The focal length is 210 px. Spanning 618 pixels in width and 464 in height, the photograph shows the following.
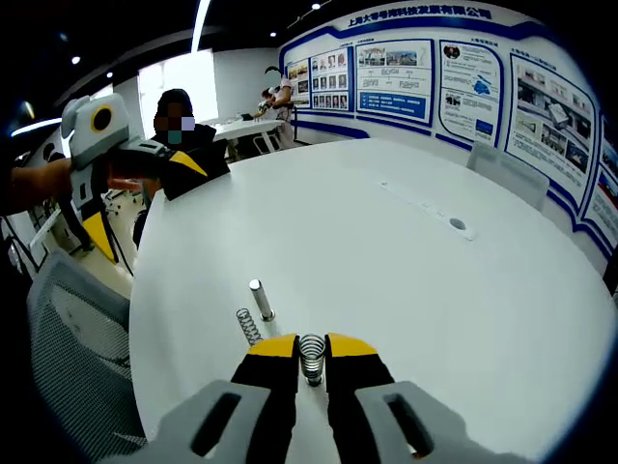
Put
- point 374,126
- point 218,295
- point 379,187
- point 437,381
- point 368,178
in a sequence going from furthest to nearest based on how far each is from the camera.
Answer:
point 374,126 > point 368,178 > point 379,187 > point 218,295 > point 437,381

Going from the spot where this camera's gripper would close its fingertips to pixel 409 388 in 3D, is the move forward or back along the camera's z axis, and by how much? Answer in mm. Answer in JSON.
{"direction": "back", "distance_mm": 77}

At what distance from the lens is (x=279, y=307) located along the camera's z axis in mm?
225

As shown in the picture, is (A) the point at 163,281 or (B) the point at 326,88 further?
(B) the point at 326,88

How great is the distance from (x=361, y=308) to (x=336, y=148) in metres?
0.73

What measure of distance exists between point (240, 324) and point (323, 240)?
0.584ft

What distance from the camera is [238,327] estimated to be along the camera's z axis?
20.4cm

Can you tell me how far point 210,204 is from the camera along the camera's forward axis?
17.41 inches

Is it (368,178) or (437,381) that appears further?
(368,178)

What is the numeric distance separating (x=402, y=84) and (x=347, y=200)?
7.462 ft

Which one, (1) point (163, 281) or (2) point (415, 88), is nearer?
(1) point (163, 281)

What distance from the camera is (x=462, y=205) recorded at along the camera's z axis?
1.342 feet

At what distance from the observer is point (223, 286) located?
0.822 ft

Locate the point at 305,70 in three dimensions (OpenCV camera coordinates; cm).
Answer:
(-12.7, -313.4, 281.8)

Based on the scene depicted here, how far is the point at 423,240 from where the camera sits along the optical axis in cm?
31.1

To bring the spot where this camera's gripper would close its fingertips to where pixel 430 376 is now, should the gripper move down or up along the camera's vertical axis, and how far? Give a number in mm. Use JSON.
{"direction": "down", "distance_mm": 76}

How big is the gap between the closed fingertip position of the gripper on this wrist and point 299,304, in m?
0.11

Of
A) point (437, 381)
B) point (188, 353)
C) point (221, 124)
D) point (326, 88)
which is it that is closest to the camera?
point (437, 381)

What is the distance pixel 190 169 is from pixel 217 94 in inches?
181.55

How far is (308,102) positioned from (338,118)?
930 millimetres

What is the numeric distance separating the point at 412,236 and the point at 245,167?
56.4 cm

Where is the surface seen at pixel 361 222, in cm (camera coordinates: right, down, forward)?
(8.7, -2.9, 35.5)

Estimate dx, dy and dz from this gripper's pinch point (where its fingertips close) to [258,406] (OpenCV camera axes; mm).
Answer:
(-20, -12, -82)

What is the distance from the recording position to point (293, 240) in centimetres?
32.2

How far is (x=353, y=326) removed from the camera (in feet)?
0.67

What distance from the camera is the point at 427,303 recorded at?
216 mm

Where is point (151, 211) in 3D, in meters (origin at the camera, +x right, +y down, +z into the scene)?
(-0.470, -0.081, 0.454)
